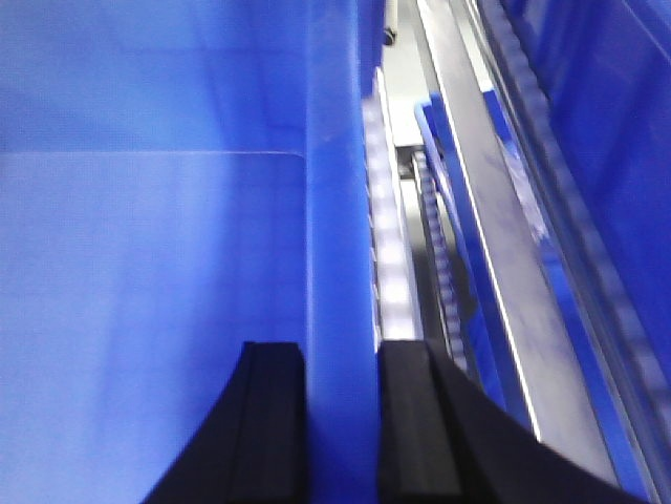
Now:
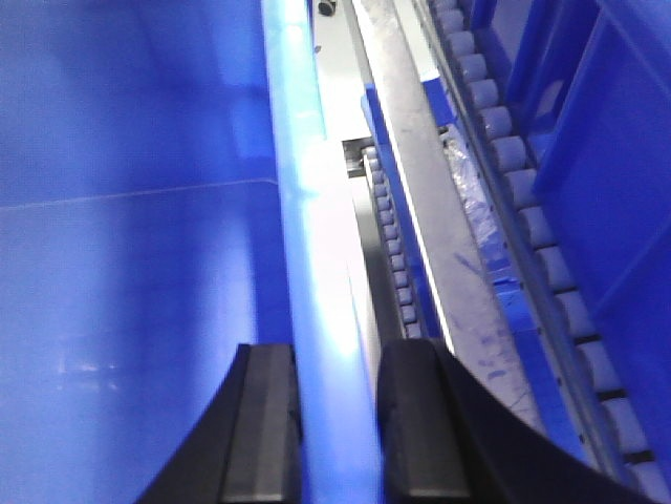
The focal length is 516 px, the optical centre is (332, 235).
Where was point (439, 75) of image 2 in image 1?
[492, 81]
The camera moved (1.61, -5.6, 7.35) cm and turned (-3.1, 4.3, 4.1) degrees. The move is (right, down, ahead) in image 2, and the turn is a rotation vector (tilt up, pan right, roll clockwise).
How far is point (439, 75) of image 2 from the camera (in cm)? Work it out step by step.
Same point in image 1: (492, 81)
Lens distortion: small
Corrected for the turn = (492, 81) rotated by (3.1, -4.3, -4.1) degrees = (441, 44)
Parallax in y = 44 - 75 = -31 px
Pixels from centre = 44 - 235 = -191 px
Depth = (focal length * move down - pixels from centre * move ahead) / parallax = (516 * (-5.6) - (-191) * 7.35) / (-31) = (-2889.6 - (-1403.85)) / (-31) = -1485.75 / (-31) = 47.9 cm
